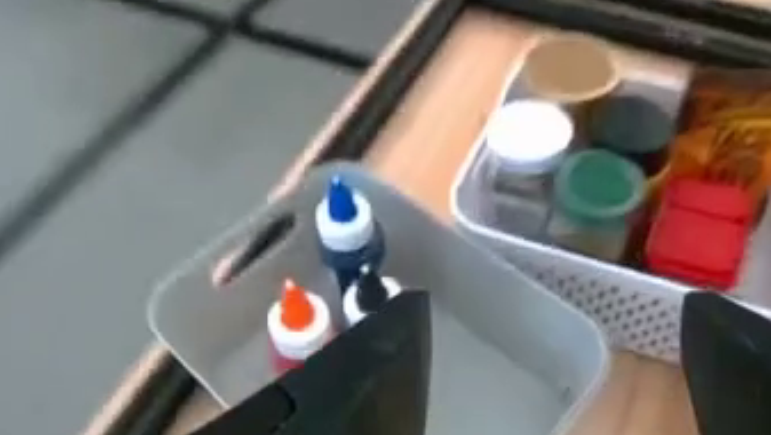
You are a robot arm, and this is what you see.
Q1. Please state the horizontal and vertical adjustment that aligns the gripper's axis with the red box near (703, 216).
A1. right 3.9 in; down 3.3 in

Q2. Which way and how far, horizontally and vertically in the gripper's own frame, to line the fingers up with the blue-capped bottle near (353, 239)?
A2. left 3.1 in; down 3.4 in

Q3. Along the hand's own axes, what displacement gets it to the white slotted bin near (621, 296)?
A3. right 2.2 in; down 4.8 in; forward 9.7 in

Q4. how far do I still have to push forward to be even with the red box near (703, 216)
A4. 10.4 in

